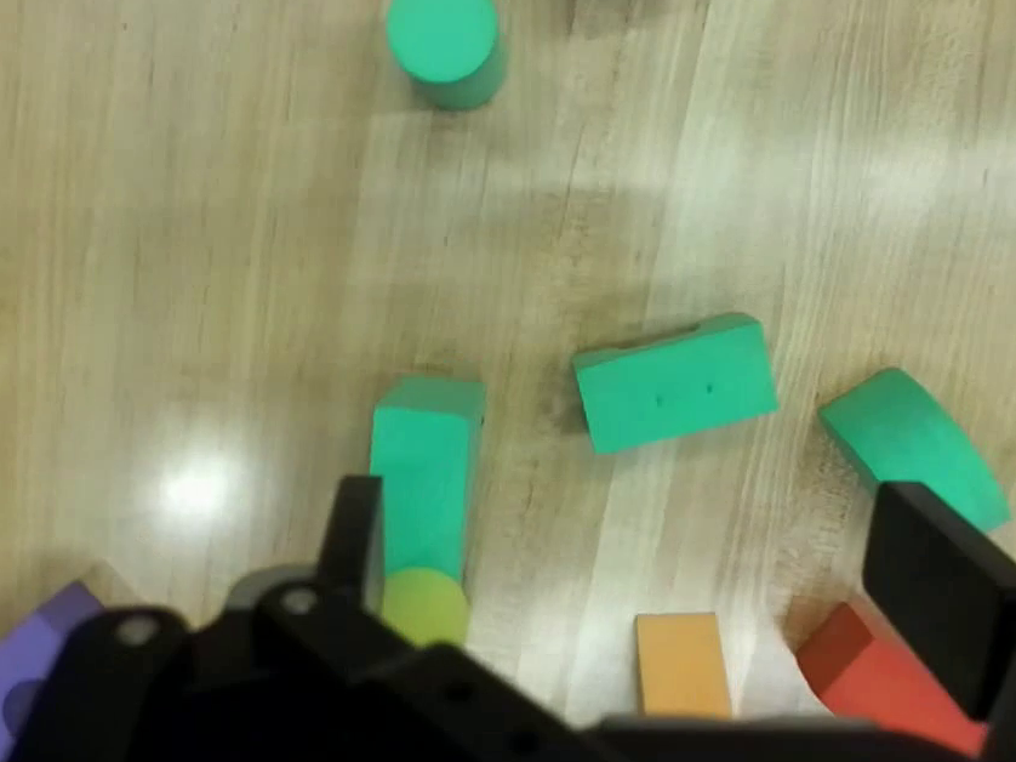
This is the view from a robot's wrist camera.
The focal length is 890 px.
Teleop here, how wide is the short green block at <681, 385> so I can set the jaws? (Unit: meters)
roughly 0.039 m
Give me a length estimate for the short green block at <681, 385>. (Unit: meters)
roughly 0.074 m
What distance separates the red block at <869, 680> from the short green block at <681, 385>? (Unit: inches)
roughly 5.8 in
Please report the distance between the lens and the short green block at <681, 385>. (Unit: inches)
roughly 14.1 in
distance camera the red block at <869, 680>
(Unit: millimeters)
roughly 371 mm
